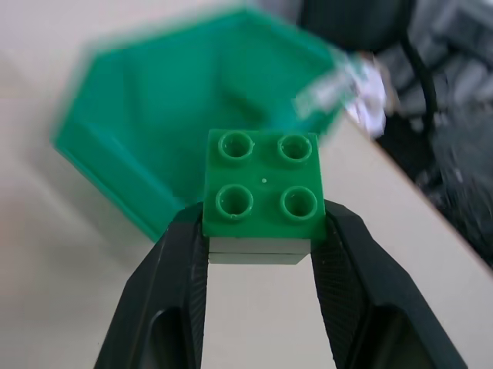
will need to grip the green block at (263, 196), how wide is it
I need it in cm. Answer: approx. 3.2 cm
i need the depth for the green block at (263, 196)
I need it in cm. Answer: approx. 8.3 cm
